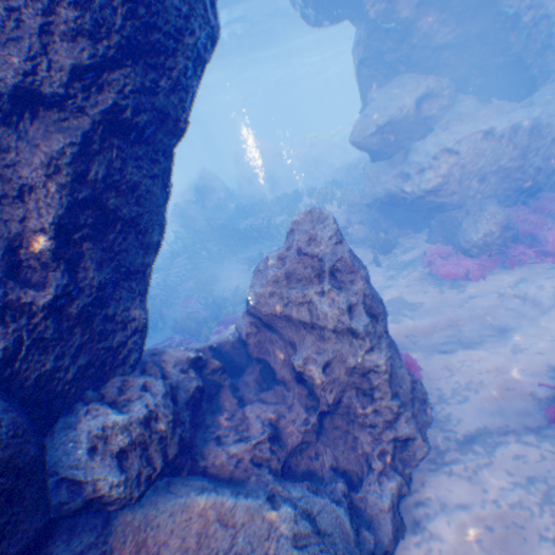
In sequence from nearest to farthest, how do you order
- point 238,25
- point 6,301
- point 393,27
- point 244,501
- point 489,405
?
point 6,301, point 244,501, point 489,405, point 393,27, point 238,25

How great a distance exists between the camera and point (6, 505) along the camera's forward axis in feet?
12.0

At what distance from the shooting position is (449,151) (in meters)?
12.9

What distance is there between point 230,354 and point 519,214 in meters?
10.1

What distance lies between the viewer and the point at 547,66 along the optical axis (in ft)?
48.1

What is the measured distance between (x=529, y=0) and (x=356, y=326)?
12.8 meters

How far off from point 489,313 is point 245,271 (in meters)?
10.4

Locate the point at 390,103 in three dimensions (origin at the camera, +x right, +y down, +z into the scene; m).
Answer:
(3.85, -5.83, 15.01)

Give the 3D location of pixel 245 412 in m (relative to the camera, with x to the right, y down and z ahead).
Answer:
(-0.41, 1.87, 6.49)

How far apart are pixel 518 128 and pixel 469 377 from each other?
28.1 ft

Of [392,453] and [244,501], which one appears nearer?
[244,501]

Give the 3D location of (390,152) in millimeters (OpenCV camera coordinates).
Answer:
(3827, -4160, 14929)

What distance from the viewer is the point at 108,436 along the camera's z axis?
4.56 m

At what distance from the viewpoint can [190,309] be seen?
1513 cm

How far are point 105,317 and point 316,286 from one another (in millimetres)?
2725

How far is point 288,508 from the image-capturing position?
193 inches

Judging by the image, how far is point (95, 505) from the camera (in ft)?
14.7

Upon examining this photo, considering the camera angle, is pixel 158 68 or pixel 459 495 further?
pixel 459 495

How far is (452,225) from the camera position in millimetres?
13634

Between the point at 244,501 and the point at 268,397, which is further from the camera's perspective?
the point at 268,397

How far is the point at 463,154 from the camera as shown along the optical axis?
42.4 feet

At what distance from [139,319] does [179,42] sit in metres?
3.22

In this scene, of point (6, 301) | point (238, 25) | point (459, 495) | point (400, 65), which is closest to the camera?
point (6, 301)
